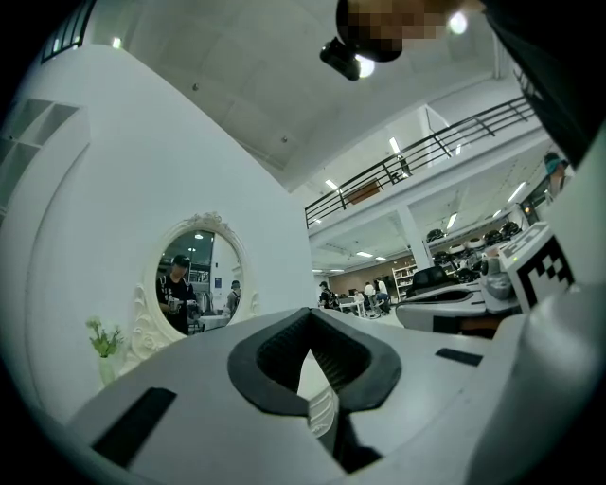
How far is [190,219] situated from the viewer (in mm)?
606

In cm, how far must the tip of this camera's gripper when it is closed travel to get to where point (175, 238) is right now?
77.6

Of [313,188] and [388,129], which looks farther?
[313,188]

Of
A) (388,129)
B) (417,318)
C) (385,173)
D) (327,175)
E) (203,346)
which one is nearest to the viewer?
(203,346)

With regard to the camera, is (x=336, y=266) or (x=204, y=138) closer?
(x=204, y=138)

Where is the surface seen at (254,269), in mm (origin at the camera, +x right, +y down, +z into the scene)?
(-308, 172, 829)

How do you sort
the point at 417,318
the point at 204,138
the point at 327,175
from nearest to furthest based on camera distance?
the point at 417,318, the point at 204,138, the point at 327,175

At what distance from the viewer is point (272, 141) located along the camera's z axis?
4.127m

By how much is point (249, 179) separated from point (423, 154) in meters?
3.887

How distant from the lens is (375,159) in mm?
4470

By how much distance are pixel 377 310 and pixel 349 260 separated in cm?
244.9

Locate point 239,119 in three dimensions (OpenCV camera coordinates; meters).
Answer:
(-1.977, -3.653, 3.290)

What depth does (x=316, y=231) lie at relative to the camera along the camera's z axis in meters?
3.739

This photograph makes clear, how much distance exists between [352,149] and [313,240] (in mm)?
3341

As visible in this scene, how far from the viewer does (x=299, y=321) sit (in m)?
0.091

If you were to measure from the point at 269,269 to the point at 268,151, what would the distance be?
16.317ft

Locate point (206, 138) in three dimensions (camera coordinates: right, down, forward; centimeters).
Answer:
(-76.3, -80.0, 83.9)

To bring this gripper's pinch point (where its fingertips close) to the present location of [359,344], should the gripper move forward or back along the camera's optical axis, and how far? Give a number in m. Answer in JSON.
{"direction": "back", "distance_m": 0.053}

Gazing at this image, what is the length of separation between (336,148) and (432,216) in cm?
331.0

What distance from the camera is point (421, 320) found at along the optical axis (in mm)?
115

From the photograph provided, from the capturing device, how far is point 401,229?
359.7 centimetres

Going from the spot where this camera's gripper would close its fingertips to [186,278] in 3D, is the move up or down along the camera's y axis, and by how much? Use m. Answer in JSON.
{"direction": "down", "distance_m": 0.129}

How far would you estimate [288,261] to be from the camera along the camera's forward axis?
3.553 feet

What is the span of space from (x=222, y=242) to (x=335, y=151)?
175.32 inches

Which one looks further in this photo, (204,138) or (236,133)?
(236,133)

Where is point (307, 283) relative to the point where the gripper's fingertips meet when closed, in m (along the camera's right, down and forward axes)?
(0.011, 0.304, 1.058)

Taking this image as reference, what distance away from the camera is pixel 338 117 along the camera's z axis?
3484 mm
